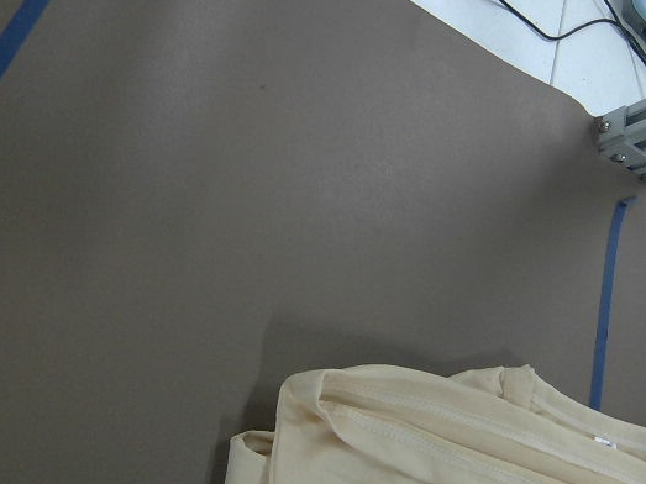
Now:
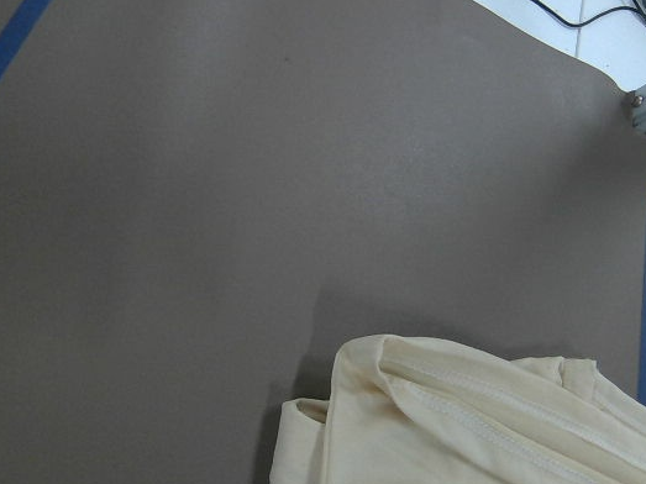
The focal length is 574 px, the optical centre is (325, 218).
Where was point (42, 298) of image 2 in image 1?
[19, 326]
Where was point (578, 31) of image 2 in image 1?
[557, 44]
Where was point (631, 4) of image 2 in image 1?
[610, 16]
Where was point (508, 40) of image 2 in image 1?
[481, 65]
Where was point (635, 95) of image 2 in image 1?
[602, 121]
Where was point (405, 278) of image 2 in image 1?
[370, 302]
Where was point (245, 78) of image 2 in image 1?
[220, 107]
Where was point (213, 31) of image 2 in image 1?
[190, 60]
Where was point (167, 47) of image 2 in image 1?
[144, 77]
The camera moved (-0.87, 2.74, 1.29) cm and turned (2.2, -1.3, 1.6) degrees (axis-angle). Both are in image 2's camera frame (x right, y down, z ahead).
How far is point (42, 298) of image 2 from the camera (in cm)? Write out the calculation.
Match in image 1: (19, 326)
Lens distortion: small
Without the rotation = (19, 326) rotated by (-2.2, 1.3, -1.6) degrees = (37, 356)
Shift in y = 356 − 298 = 58 px
Pixels from centre = 356 − 218 = 138 px
Depth = (focal length × move down − pixels from centre × move ahead) ÷ shift = (574 × 2.74 − 138 × 1.29) ÷ 58 = (1572.76 − 178.02) ÷ 58 = 1394.74 ÷ 58 = 24.0 cm
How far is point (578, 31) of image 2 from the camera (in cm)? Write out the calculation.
Match in image 1: (557, 44)
Lens distortion: small
Without the rotation = (557, 44) rotated by (-2.2, 1.3, -1.6) degrees = (565, 60)
Shift in y = 60 − 31 = 29 px
Pixels from centre = 60 − 218 = -158 px
Depth = (focal length × move down − pixels from centre × move ahead) ÷ shift = (574 × 2.74 − (-158) × 1.29) ÷ 29 = (1572.76 − (-203.82)) ÷ 29 = 1776.58 ÷ 29 = 61.3 cm
